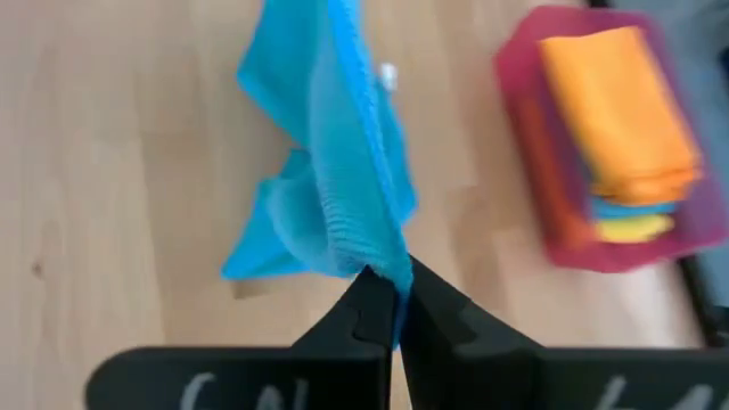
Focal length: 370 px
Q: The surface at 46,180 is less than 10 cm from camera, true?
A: no
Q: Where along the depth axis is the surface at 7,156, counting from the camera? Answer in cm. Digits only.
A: 24
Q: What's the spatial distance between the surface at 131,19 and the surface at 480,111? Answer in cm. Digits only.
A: 31
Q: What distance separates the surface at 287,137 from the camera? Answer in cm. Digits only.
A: 30
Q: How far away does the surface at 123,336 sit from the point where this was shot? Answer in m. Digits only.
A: 0.24
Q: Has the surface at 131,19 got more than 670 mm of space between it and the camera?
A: no
